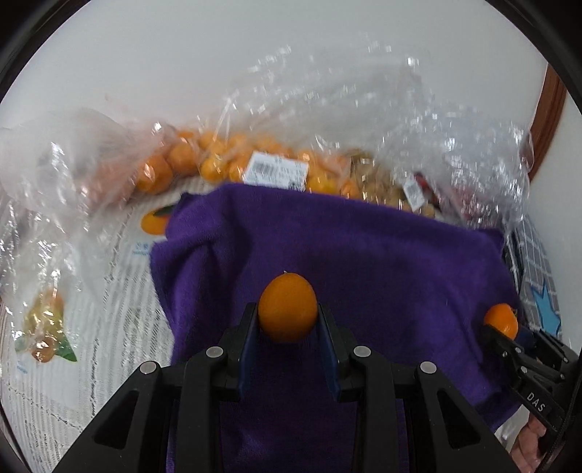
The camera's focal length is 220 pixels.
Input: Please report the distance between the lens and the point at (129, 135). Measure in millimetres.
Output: 147mm
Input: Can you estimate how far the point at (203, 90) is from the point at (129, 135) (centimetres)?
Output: 11.2cm
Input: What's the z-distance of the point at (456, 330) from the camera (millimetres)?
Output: 151mm
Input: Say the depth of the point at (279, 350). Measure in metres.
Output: 0.127m
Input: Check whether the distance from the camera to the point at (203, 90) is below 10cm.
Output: Nope
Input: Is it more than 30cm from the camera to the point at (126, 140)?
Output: Nope
